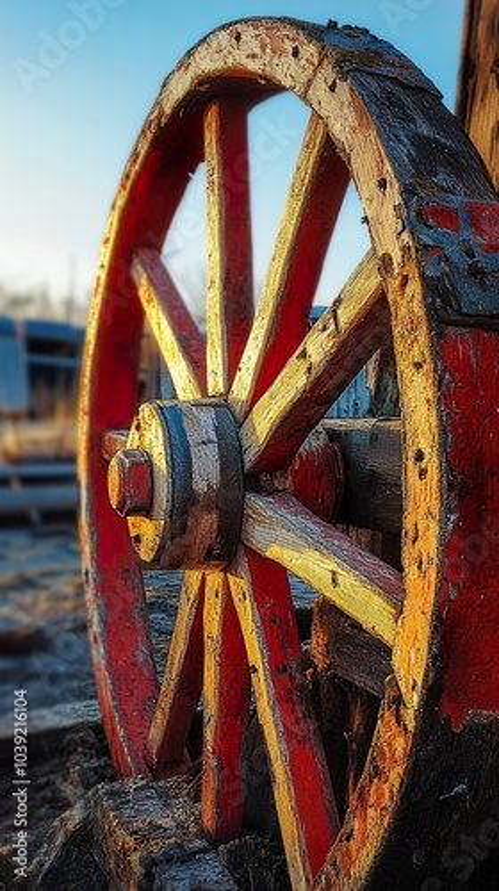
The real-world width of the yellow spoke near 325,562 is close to 0.06 m.
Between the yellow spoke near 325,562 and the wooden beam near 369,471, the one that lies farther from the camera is the wooden beam.
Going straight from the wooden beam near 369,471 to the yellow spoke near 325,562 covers 0.25 m.
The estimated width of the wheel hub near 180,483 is 0.20 m.
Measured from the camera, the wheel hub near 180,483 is 1.60 m away.
